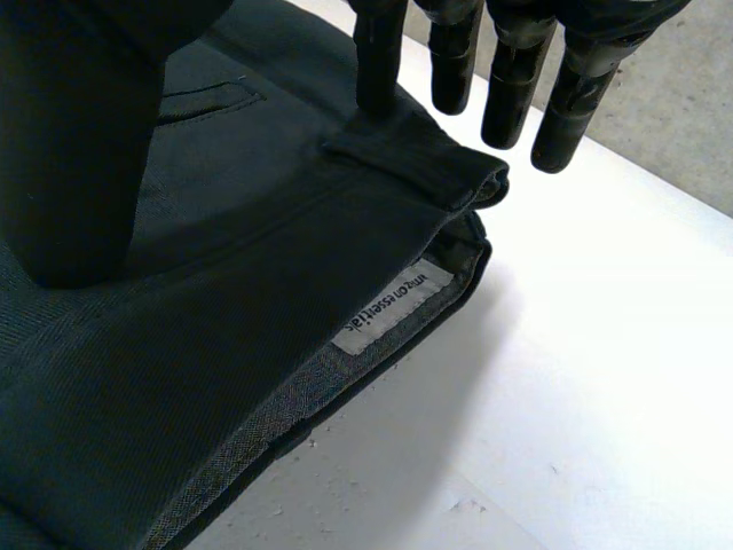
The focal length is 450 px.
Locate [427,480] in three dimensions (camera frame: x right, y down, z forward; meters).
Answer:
(0.018, 0.059, 0.127)

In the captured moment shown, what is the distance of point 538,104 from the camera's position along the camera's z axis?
0.582 m

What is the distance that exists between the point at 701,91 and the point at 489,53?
0.246 m

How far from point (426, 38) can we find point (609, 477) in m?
0.623

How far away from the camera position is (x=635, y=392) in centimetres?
18.7

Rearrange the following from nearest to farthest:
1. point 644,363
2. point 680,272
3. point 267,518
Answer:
point 267,518 → point 644,363 → point 680,272

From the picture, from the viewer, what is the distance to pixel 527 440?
150 mm

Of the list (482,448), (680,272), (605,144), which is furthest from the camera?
(605,144)

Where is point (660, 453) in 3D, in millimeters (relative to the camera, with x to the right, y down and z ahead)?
(111, 68, 167)

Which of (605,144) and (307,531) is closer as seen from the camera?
(307,531)

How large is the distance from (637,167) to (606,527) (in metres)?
0.499

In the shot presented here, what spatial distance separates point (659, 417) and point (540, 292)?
0.233ft

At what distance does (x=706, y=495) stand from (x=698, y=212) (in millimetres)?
404

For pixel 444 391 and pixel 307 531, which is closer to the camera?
pixel 307 531

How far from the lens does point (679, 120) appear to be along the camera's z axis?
1.662 feet

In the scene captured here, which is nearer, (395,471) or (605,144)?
(395,471)

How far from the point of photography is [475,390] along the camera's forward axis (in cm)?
15.9

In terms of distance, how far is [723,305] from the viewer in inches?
11.59

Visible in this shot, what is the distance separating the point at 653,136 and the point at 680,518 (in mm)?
507

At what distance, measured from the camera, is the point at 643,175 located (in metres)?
0.499

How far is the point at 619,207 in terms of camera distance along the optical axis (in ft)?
1.242

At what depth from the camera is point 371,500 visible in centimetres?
11.7

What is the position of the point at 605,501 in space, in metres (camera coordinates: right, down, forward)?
(0.077, 0.073, 0.143)
